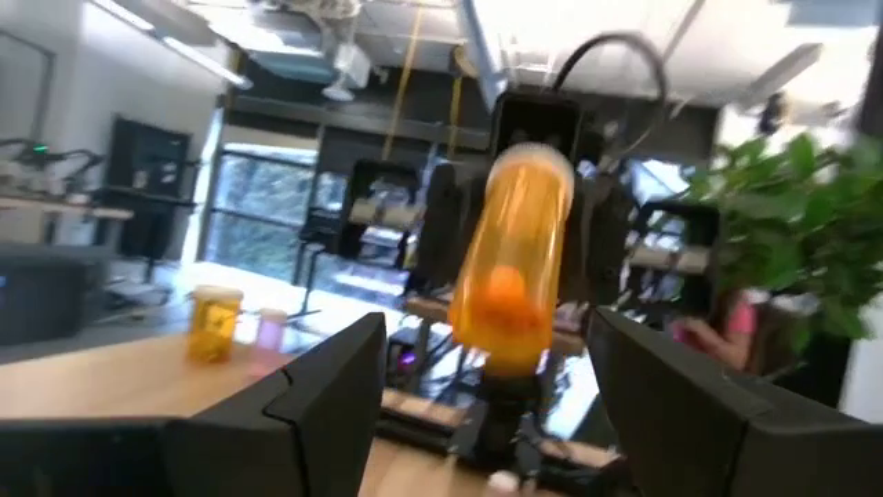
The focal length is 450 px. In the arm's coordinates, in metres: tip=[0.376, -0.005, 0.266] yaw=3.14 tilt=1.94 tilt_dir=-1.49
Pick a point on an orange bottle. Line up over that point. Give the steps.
Orange bottle: pixel (504, 303)
Where the gripper would land: (487, 330)
Gap right in the image ≈ 0.001 m
Gap up in the image ≈ -0.010 m (measured in the arm's xy plane; from this camera angle, the point appears above the landing spot)
Image right, in the arm's axes = (cos(yaw), sin(yaw)) = (cos(3.14), sin(3.14)) = (-1.000, 0.002)
Image up, in the arm's axes = (-sin(yaw), cos(yaw)) = (-0.002, -1.000)
Move = gap right × image right + gap up × image up = 0.001 × (-1.000, 0.002) + (-0.010) × (-0.002, -1.000) = (-0.001, 0.010) m
Target = tip + move = (0.376, -0.005) + (-0.001, 0.010) = (0.375, 0.005) m
Length of the move = √((-0.001)² + 0.010²) = 0.010 m
Lined up before moving (within 0.02 m)? 0.010 < 0.02, so yes
